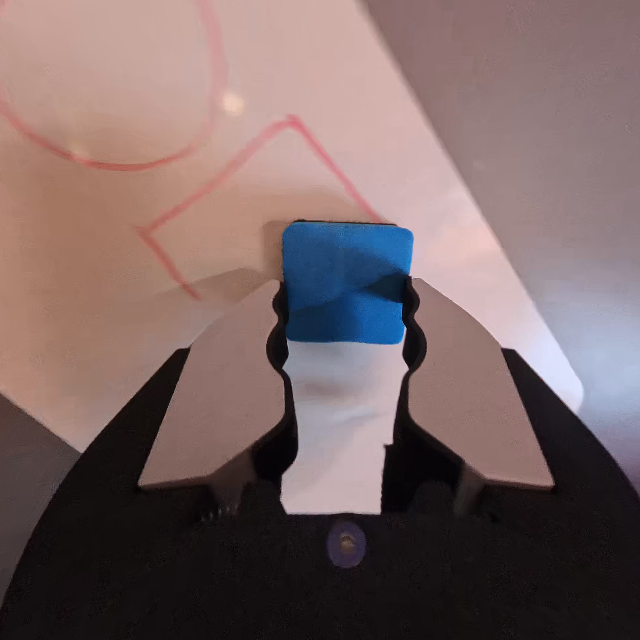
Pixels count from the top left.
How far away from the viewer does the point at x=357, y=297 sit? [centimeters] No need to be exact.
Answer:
approximately 13 centimeters
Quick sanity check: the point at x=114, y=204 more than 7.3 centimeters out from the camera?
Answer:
yes
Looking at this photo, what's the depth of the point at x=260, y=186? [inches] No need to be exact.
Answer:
approximately 6 inches
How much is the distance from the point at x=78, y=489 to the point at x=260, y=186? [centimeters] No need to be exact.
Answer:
approximately 12 centimeters
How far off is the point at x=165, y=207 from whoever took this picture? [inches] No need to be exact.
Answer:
approximately 6 inches
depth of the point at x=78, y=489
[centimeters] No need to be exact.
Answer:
approximately 7 centimeters
